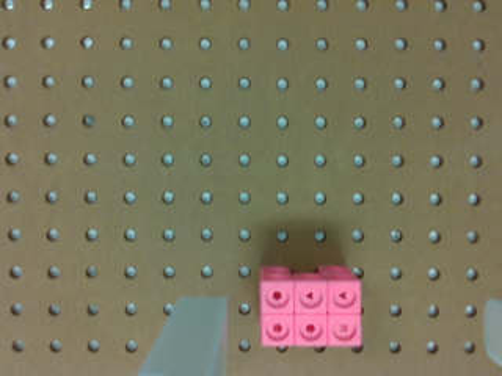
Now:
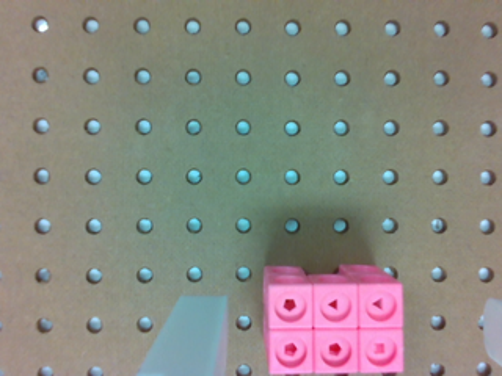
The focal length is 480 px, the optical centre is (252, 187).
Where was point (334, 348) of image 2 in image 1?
[310, 327]
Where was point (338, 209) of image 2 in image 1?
[317, 223]
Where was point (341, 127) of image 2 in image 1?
[320, 160]
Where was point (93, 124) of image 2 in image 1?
[129, 158]
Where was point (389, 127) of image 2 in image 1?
[358, 160]
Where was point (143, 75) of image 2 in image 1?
[167, 120]
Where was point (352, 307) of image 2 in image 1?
[323, 298]
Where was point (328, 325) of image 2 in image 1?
[305, 310]
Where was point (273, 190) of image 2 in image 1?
[267, 208]
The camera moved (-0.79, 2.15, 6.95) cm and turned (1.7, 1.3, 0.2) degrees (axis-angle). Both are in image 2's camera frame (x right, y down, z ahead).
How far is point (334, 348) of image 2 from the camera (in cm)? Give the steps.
In image 1: (310, 327)
Lens distortion: small
With the camera's turn undone = (310, 327) rotated by (-1.7, -1.3, -0.2) degrees = (300, 342)
Parallax in x = 300 - 334 = -34 px
Pixels from centre = 300 - 252 = 48 px
Depth = (focal length × move right - pixels from centre × move ahead) / parallax = (480 × (-0.79) - 48 × 6.95) / (-34) = (-379.2 - 333.6) / (-34) = -712.8 / (-34) = 21.0 cm
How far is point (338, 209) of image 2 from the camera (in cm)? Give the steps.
In image 1: (317, 223)
Lens distortion: small
With the camera's turn undone = (317, 223) rotated by (-1.7, -1.3, -0.2) degrees = (306, 237)
Parallax in x = 306 - 338 = -32 px
Pixels from centre = 306 - 252 = 54 px
Depth = (focal length × move right - pixels from centre × move ahead) / parallax = (480 × (-0.79) - 54 × 6.95) / (-32) = (-379.2 - 375.3) / (-32) = -754.5 / (-32) = 23.6 cm
